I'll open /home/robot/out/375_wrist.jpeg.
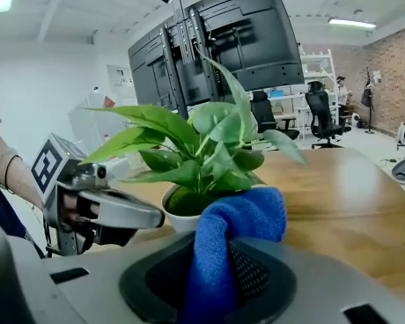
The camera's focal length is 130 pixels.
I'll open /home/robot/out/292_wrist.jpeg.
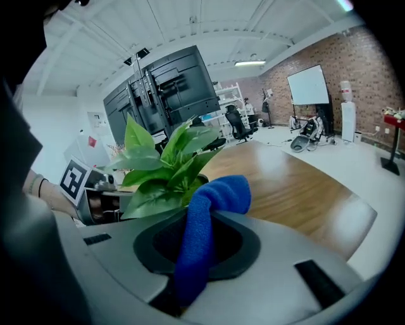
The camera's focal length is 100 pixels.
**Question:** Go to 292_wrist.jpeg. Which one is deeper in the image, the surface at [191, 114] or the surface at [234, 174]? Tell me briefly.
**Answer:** The surface at [191, 114] is further.

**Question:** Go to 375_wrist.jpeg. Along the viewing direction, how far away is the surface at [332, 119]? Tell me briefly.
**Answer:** The depth is 133.5 cm.

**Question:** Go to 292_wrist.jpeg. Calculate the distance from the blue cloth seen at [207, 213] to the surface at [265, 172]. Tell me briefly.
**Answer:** It's about 24.0 cm.

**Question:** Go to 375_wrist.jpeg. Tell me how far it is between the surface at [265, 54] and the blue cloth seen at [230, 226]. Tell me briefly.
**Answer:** They're about 77.5 cm apart.

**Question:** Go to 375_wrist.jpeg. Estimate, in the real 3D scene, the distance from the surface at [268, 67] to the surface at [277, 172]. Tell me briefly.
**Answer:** Roughly 55.1 cm.

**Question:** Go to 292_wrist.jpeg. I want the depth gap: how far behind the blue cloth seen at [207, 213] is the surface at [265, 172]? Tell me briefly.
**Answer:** 15.7 cm behind.

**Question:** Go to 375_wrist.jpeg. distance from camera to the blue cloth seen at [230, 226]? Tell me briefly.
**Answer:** 9.3 cm, roughly.

